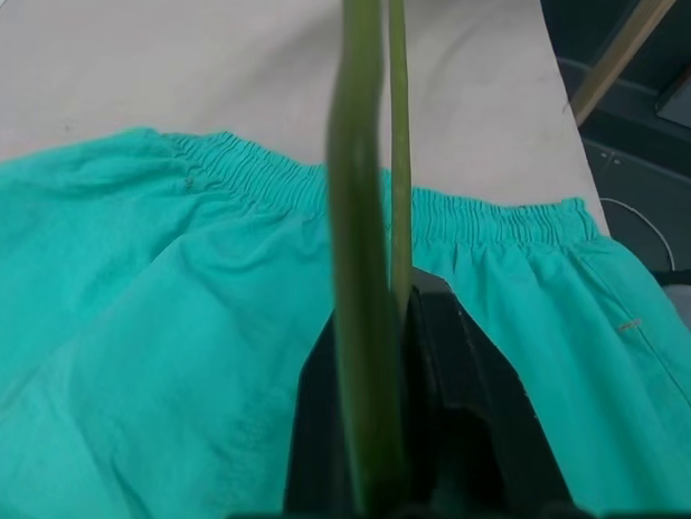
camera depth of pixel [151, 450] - 14.9 cm
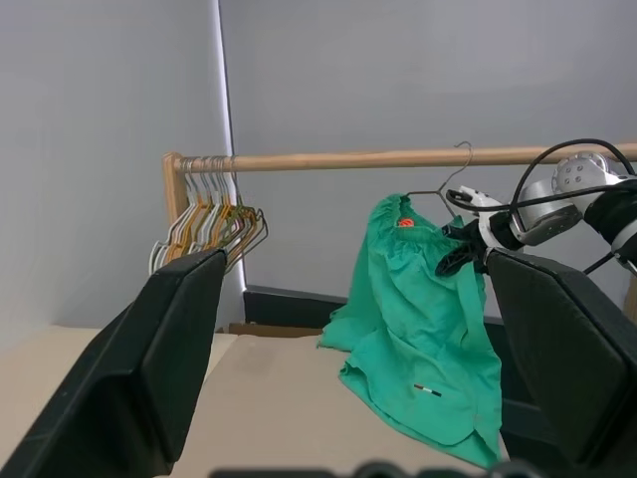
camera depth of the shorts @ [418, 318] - 55.1 cm
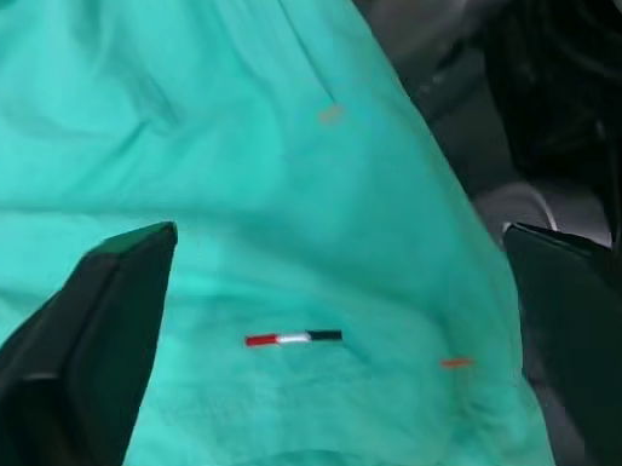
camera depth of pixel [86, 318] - 6.6 cm
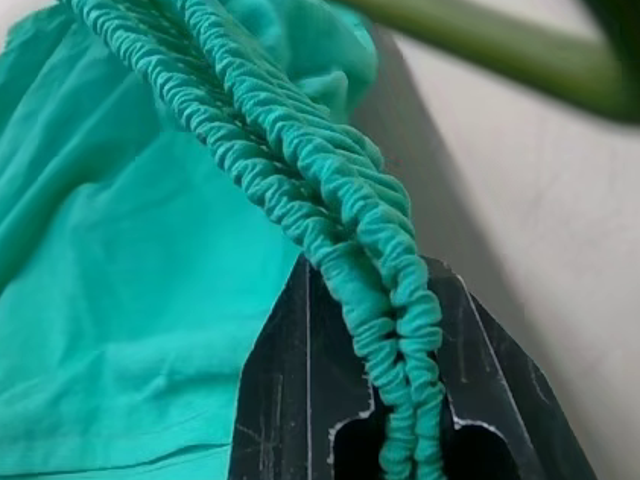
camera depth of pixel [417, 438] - 6.4 cm
